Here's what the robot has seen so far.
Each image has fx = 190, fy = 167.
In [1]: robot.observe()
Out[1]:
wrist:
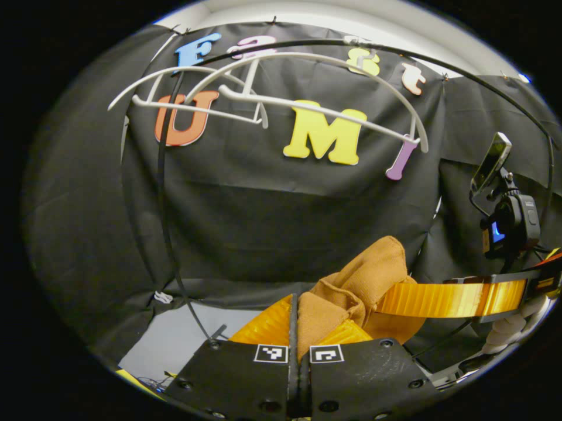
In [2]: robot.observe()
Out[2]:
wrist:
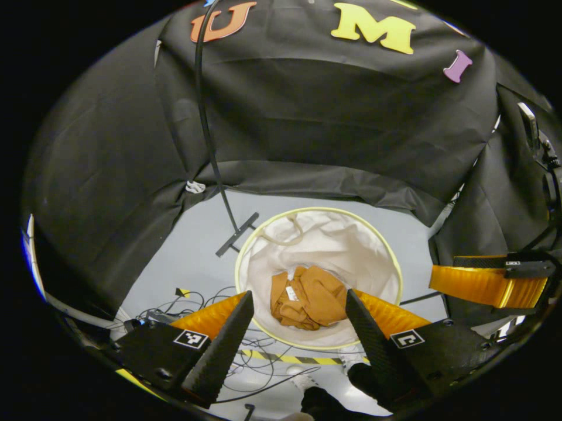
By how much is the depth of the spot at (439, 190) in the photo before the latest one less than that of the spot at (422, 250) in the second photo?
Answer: 23.3 centimeters.
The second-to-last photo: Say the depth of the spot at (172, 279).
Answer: About 95.4 centimeters.
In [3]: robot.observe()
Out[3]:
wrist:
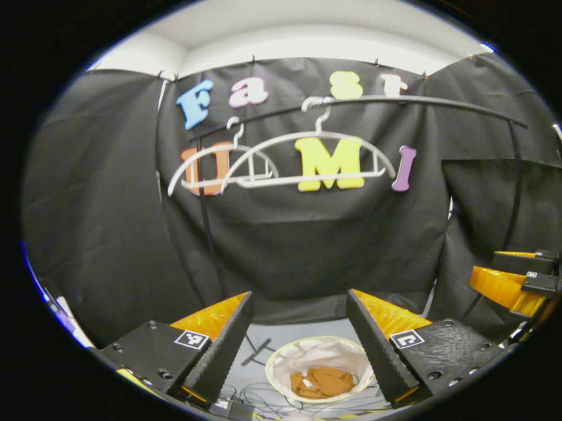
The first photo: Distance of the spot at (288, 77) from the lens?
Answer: About 60.2 centimeters.
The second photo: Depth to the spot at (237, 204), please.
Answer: About 119.6 centimeters.
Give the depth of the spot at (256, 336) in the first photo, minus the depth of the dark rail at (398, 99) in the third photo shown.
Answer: -12.0 centimeters.
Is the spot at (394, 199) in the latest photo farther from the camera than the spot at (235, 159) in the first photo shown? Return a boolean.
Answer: True
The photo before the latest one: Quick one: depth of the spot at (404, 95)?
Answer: About 47.7 centimeters.
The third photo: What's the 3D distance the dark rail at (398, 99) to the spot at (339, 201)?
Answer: About 66.4 centimeters.
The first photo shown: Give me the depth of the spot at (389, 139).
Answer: About 69.7 centimeters.
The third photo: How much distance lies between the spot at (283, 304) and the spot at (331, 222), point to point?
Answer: About 68.0 centimeters.
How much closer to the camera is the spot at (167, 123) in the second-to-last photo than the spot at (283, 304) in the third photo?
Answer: 33.7 centimeters.
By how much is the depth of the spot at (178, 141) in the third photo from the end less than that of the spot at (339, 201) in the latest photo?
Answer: 20.3 centimeters.
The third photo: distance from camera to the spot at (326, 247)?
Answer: About 90.4 centimeters.
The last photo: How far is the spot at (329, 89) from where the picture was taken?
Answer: About 70.8 centimeters.
